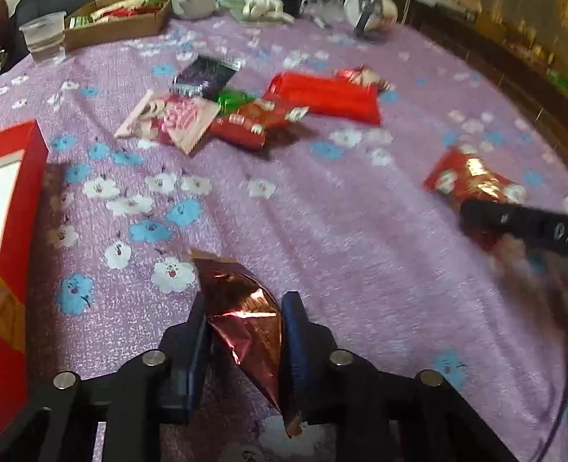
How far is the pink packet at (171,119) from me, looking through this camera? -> The camera is 19.1cm from the pink packet at (171,119).
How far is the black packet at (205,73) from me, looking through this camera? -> The camera is 21.3cm from the black packet at (205,73).
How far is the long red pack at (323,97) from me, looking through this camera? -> The camera is 25.1cm from the long red pack at (323,97).
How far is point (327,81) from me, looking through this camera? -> The camera is 26.6cm from point (327,81).
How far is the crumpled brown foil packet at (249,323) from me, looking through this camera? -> The camera is 10.1cm from the crumpled brown foil packet at (249,323).
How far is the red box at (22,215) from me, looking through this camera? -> The camera is 11.2cm from the red box at (22,215).
